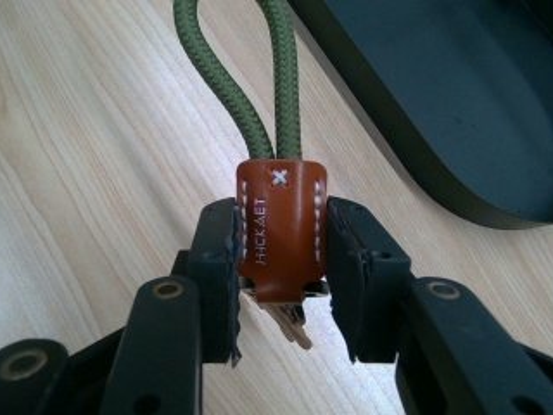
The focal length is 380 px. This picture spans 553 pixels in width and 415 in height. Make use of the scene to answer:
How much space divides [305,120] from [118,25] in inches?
5.05

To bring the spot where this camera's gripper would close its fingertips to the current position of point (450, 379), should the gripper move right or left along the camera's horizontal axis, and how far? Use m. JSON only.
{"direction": "right", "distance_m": 0.024}

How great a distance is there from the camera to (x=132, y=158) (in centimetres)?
20.7

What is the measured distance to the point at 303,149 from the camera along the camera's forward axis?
227 mm

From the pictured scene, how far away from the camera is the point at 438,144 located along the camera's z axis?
0.242 meters

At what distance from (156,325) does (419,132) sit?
188mm

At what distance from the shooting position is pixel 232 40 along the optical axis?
0.766 feet

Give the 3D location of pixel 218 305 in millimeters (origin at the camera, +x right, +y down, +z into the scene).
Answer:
(-12, 20, 76)

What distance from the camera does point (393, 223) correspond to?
0.745ft

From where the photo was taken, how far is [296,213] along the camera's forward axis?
9.6 centimetres

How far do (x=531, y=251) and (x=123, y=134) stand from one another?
254 mm

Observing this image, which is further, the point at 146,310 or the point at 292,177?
the point at 292,177

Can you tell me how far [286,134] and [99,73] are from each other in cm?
16.6

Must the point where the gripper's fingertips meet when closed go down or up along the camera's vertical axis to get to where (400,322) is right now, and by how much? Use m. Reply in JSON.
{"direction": "down", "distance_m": 0.017}

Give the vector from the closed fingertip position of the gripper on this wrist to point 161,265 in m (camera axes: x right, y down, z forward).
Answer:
(-0.063, 0.025, 0.085)

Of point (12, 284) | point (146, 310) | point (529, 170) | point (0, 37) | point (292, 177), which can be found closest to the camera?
point (146, 310)

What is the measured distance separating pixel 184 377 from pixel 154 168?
0.174m

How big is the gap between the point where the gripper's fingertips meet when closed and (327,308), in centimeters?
11.2

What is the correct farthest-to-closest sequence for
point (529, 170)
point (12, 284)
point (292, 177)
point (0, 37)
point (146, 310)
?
point (529, 170) > point (0, 37) > point (12, 284) > point (292, 177) > point (146, 310)

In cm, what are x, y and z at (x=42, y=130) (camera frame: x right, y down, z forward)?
(-13.2, -4.3, 20.1)

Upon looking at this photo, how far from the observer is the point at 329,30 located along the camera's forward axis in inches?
8.99

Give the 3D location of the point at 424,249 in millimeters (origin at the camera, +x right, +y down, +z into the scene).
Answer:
(86, 25, 227)

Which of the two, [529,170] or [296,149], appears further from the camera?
[529,170]

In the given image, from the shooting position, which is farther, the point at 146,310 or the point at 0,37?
the point at 0,37

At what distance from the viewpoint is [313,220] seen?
98 mm

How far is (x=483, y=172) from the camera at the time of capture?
24.3cm

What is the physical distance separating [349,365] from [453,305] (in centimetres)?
15.3
